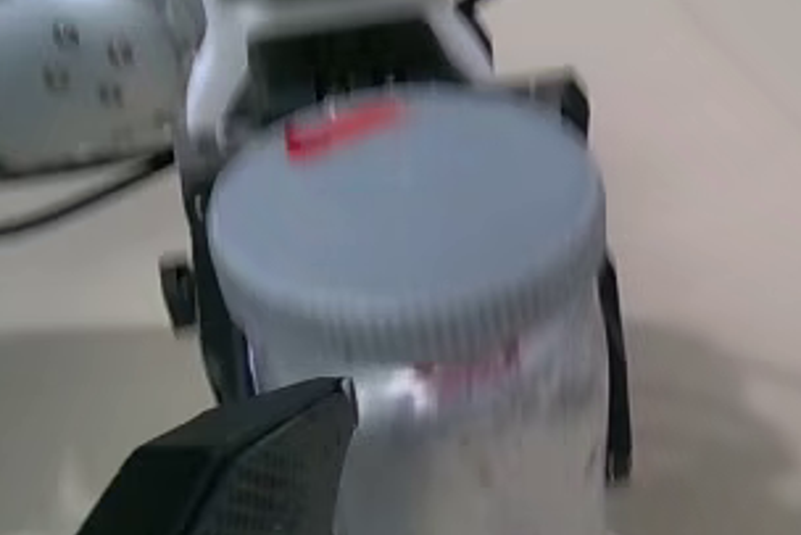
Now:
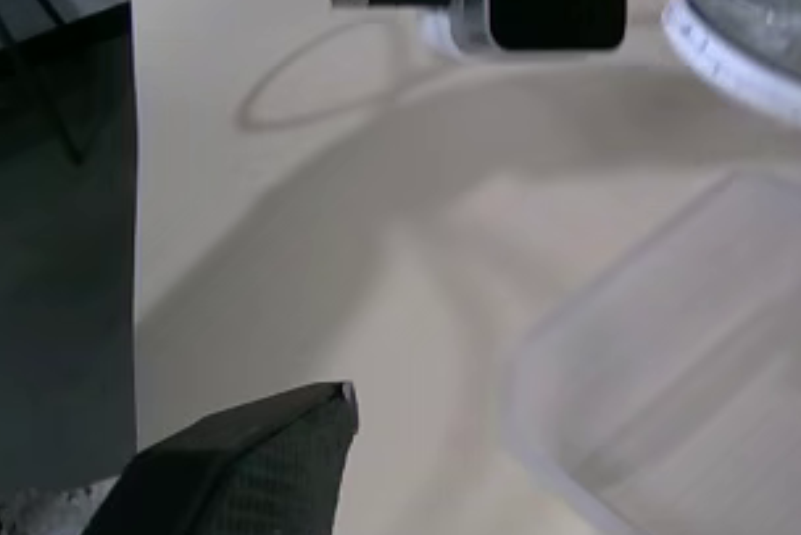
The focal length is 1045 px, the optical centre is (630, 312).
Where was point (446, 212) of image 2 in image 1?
hidden
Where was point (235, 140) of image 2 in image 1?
[41, 273]
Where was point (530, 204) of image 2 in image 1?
hidden
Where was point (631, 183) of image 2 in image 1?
hidden
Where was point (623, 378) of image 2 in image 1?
out of view
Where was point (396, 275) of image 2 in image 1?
hidden
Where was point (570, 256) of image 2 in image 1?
hidden
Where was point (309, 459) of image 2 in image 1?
on the gripper
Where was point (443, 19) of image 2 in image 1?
hidden
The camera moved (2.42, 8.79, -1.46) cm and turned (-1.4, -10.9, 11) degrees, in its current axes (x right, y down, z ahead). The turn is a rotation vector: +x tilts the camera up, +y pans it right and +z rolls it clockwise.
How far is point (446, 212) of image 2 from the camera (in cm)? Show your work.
Same point in image 1: hidden, so can't triangulate
Depth ≈ 39.5 cm
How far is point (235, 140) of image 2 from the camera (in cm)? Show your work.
Same point in image 1: (41, 273)
Lens distortion: small
Corrected for the turn = (41, 273) rotated by (1.4, 10.9, -11) degrees = (280, 338)
Parallax in y = 338 - 140 = 198 px
Pixels from centre = 338 - 312 = 26 px
Depth = (focal length · move down - pixels from centre · move ahead) / parallax = (1045 · 8.79 - 26 · (-1.46)) / 198 = (9185.55 - (-37.96)) / 198 = 9223.51 / 198 = 46.6 cm
